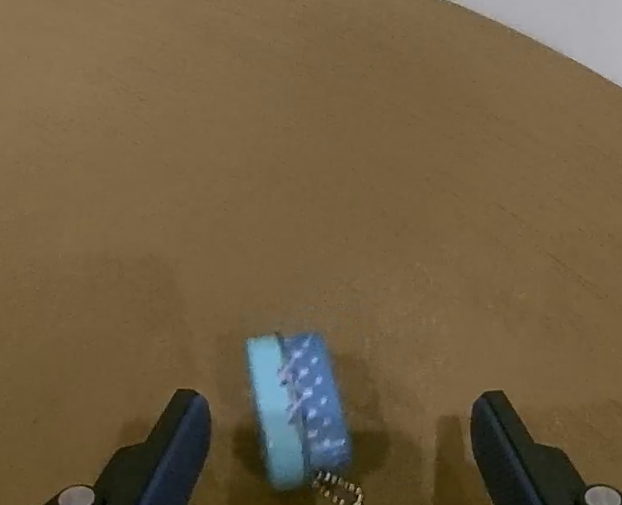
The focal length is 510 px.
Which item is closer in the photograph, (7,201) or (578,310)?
(578,310)

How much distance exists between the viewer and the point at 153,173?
0.725 ft

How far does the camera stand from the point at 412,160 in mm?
216

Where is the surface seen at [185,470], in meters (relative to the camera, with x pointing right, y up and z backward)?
(-0.027, -0.046, -0.098)

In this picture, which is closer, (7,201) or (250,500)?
(250,500)

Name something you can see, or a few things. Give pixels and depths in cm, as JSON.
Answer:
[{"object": "big round wooden table", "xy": [431, 153], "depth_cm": 21.8}]

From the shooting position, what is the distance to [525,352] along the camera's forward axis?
0.535 ft

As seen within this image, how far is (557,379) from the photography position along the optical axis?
15.6cm

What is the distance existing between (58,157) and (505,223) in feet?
0.705

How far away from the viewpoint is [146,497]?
0.079 meters

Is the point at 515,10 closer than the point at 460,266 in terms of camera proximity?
No

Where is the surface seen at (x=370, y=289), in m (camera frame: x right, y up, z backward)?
(0.021, -0.013, -0.182)

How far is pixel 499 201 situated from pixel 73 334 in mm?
179

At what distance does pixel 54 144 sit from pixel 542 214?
9.45 inches

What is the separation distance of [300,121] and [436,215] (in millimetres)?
81

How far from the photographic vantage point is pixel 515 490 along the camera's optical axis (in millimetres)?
83

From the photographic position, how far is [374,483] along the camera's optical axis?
0.143m

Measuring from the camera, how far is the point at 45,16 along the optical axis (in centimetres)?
32.9
